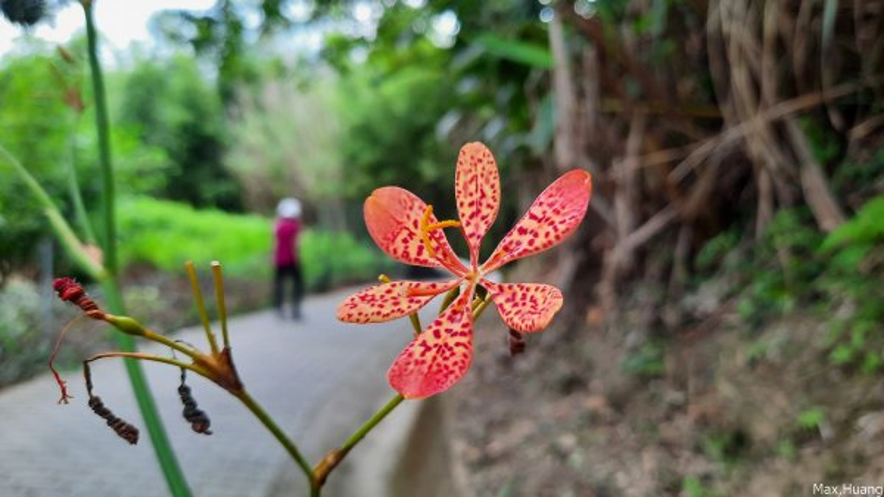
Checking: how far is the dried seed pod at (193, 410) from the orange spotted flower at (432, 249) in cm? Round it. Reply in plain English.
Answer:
Taking depth into account, the dried seed pod at (193, 410) and the orange spotted flower at (432, 249) are 6 centimetres apart.
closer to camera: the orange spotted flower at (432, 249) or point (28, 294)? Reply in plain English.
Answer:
Comparing the orange spotted flower at (432, 249) with point (28, 294), the nearer to the camera is the orange spotted flower at (432, 249).
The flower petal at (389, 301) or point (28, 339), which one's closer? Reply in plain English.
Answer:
When point (28, 339) and the flower petal at (389, 301) are compared by distance to the camera, the closer is the flower petal at (389, 301).
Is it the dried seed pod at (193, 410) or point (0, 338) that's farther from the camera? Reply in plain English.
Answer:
Of the pair the dried seed pod at (193, 410) and point (0, 338), the one farther out is point (0, 338).
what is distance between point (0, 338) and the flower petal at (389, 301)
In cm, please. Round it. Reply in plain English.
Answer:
A string stretched from point (0, 338) to the flower petal at (389, 301) would measure 15 centimetres.
